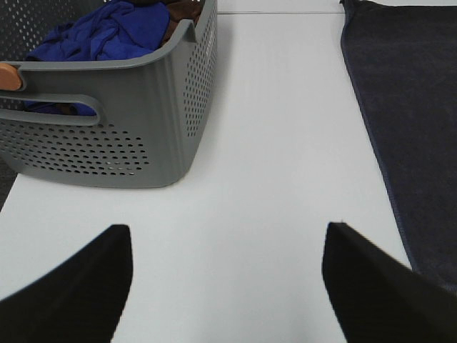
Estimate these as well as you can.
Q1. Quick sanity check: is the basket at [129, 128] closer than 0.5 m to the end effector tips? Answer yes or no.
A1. yes

